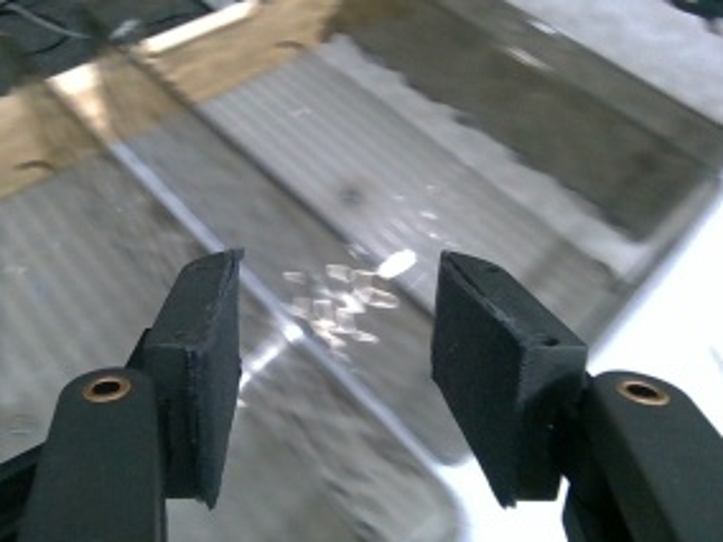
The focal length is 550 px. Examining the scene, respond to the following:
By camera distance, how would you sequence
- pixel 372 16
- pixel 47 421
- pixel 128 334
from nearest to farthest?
pixel 47 421 < pixel 128 334 < pixel 372 16

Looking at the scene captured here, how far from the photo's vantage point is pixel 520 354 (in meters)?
0.072

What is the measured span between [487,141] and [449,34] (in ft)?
0.206

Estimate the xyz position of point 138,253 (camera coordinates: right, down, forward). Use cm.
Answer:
(-10.3, -0.8, 24.4)

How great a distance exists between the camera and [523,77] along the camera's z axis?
0.286 metres

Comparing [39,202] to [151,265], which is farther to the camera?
[39,202]

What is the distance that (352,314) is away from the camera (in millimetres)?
228

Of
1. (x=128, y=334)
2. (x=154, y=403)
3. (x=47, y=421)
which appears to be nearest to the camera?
(x=154, y=403)

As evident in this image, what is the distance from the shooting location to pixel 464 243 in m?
0.303

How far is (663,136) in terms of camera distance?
28.6 centimetres

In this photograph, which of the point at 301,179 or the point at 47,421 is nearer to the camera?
the point at 47,421

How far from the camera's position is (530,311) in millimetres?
80

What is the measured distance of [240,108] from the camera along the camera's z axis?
327mm

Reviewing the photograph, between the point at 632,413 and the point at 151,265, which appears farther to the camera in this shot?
the point at 151,265

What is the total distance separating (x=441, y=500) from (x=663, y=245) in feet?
0.796

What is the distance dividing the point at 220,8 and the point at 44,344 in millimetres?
211

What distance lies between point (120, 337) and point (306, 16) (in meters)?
0.243

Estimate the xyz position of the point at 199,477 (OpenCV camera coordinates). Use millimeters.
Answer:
(-22, 28, 73)

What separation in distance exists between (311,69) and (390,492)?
27.6cm

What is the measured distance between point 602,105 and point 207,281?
0.237m

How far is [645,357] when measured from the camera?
0.286 meters

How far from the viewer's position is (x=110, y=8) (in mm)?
256

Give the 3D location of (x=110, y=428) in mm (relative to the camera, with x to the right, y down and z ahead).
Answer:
(-28, 17, 58)
